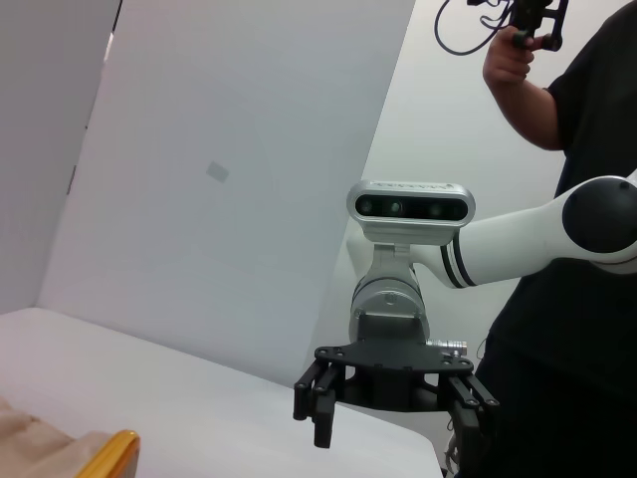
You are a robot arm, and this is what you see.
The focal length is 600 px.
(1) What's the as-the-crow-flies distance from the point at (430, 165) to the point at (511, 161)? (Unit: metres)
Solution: 0.210 metres
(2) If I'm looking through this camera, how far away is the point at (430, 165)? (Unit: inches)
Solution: 62.9 inches
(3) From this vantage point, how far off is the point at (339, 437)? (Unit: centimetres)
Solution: 72.5 centimetres
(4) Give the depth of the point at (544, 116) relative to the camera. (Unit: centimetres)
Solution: 90.9 centimetres
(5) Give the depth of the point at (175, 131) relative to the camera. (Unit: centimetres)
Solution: 87.5 centimetres
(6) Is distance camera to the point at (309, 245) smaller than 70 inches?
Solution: yes
